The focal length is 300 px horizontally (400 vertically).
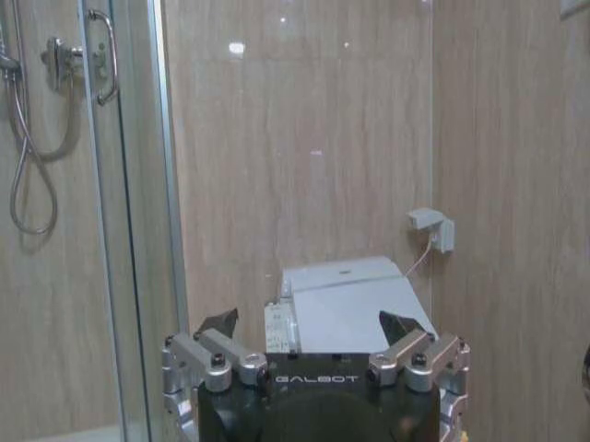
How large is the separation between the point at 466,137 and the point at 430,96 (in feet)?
0.850

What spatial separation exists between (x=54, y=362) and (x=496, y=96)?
1742 mm

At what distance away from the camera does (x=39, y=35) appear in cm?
107.3

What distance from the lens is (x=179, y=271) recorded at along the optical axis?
116.0 cm

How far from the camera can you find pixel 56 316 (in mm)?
1132

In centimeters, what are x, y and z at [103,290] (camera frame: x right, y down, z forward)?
(-75.0, 19.0, 114.4)

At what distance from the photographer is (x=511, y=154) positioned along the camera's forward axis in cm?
91.4

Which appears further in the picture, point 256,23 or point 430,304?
point 430,304

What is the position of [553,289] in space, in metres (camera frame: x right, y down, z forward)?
(0.693, 0.132, 0.800)

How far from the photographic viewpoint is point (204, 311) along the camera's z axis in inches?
47.44

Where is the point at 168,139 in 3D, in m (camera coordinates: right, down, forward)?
(-0.488, -0.241, 1.119)

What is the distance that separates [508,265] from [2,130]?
178.1 cm

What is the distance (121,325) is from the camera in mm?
772

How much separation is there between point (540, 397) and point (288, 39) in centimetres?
123.0

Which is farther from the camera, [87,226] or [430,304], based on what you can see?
[430,304]

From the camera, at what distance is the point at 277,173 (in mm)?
1219

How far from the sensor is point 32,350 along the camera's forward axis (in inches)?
44.24

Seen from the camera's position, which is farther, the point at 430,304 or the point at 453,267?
the point at 430,304

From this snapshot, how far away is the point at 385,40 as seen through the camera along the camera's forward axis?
4.052 ft

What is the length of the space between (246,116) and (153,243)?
0.501 metres

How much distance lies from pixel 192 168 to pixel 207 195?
0.321 ft
